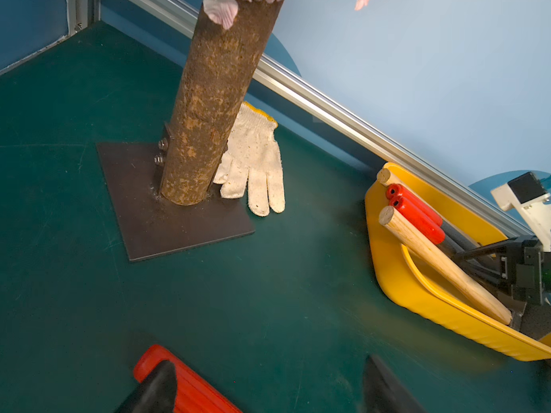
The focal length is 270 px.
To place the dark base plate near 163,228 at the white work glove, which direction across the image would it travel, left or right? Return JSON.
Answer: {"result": "right"}
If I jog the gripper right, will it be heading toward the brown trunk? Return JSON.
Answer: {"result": false}
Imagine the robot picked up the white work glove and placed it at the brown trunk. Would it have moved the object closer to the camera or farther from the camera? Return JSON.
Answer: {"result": "closer"}
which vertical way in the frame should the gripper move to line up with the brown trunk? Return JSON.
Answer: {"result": "up"}
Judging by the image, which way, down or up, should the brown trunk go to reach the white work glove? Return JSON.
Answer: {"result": "down"}
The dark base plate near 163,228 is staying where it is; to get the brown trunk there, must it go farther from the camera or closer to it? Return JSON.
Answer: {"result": "farther"}
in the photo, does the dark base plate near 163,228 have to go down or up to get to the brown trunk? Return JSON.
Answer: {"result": "up"}
